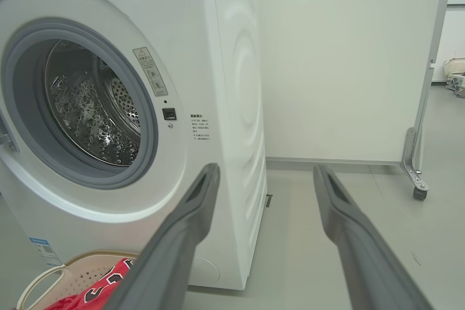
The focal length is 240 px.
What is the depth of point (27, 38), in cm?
39.6
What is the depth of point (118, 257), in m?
0.566
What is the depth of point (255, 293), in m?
0.609
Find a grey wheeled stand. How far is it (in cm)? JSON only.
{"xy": [412, 172], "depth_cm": 96.6}
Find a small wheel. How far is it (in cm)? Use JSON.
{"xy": [419, 193], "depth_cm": 88.1}
